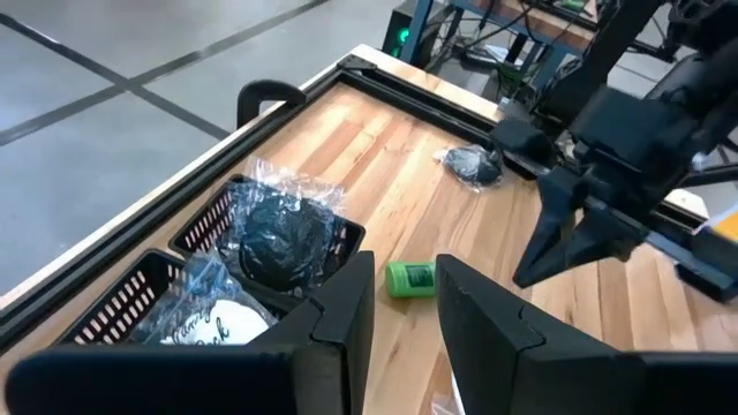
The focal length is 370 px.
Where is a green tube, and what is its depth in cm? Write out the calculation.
Pixel: (411, 276)
Endpoints: (410, 263), (410, 296)
Size in pixels = 296 - 263 = 33 px
Physical size: about 3.6 cm
Distance from the camera = focal length * physical size / size in pixels = 370 * 3.6 / 33 = 40.4 cm
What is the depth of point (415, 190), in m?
0.541
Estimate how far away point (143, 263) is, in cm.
31.5
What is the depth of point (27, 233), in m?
1.258
